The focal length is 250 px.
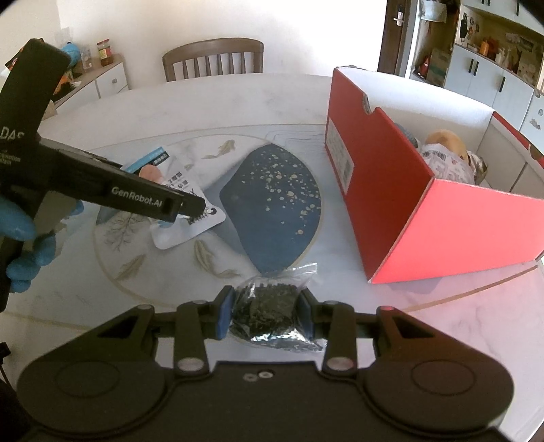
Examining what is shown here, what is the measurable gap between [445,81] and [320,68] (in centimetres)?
167.9

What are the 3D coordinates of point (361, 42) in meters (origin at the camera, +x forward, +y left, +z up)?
(0.924, -0.469, 0.939)

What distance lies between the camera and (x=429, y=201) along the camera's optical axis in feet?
0.373

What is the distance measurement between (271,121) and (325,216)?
0.202m

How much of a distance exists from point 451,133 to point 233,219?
26.2 centimetres

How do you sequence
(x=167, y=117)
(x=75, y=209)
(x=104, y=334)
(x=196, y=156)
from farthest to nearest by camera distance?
(x=167, y=117)
(x=196, y=156)
(x=75, y=209)
(x=104, y=334)

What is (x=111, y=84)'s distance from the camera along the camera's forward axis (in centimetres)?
82.9

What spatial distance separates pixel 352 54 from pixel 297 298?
1326 mm

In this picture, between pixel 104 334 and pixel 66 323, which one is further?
pixel 66 323

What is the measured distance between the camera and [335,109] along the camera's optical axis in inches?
9.85

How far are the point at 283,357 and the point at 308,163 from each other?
21.9cm

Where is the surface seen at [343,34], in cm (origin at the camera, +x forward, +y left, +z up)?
(89.9, -37.3, 95.2)

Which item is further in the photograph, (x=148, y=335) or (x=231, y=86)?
(x=231, y=86)

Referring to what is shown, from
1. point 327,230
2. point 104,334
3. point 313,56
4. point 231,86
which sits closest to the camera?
point 104,334

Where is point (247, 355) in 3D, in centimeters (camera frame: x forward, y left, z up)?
(15.2, 1.2, -8.0)

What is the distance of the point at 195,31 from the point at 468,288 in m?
1.294

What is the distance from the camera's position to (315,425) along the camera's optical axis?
3.8cm

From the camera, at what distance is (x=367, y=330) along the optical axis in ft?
0.278

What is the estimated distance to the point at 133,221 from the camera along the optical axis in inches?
9.11

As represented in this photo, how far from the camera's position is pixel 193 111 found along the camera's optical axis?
39.0 cm

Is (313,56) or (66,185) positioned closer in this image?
(66,185)

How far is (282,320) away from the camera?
0.119m

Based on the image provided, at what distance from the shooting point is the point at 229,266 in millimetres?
200
